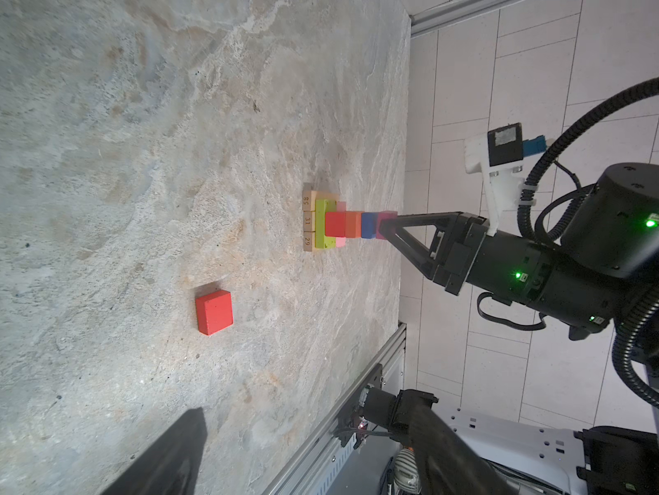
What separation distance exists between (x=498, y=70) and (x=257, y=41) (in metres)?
0.616

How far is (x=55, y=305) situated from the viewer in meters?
0.156

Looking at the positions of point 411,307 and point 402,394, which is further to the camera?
point 411,307

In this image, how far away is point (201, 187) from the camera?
239 mm

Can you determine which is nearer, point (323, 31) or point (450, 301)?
point (323, 31)

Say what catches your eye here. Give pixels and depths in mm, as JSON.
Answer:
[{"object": "wood block tower", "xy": [338, 223], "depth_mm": 355}, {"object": "tan bars", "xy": [307, 223], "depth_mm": 371}]

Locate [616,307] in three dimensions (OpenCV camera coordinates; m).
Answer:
(0.228, 0.045, 0.237)

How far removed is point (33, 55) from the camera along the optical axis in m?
0.147

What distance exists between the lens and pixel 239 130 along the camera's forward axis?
0.272 metres

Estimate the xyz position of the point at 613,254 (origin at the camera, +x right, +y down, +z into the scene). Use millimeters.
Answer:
(204, 6, 216)

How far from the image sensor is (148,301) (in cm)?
20.5

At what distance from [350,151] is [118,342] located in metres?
0.401

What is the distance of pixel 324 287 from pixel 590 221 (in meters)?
0.301

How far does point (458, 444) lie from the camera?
0.073m

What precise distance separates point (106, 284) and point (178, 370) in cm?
9.4

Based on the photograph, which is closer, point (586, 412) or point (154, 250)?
point (154, 250)

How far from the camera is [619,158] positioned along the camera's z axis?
0.595 metres

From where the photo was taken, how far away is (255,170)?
0.961ft
